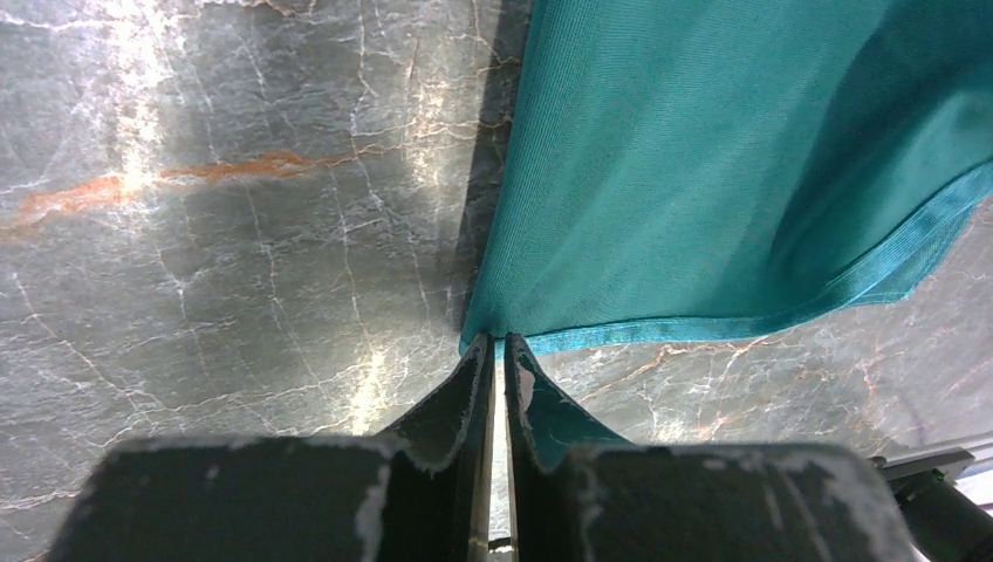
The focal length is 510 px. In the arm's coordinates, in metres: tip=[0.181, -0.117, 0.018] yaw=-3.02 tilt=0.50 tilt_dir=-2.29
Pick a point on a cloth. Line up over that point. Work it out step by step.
Cloth: at (750, 176)
Spot straight below the gripper: (487, 330)
Offset right in the image ~ 0.098 m
Offset up in the image ~ 0.034 m
Image right, in the arm's axes = (cos(yaw), sin(yaw)) = (cos(-3.02), sin(-3.02)) = (-0.993, -0.121)
Image up, in the arm's axes = (-sin(yaw), cos(yaw)) = (0.121, -0.993)
Move = offset right * image right + offset up * image up = 0.098 * (-0.993, -0.121) + 0.034 * (0.121, -0.993) = (-0.093, -0.046) m
Goal = tip + move = (0.181, -0.117) + (-0.093, -0.046) = (0.088, -0.163) m
Distance to move = sqrt((-0.093)**2 + (-0.046)**2) = 0.104 m
Lined up to begin with (within 0.02 m)? 0.104 >= 0.02, so no
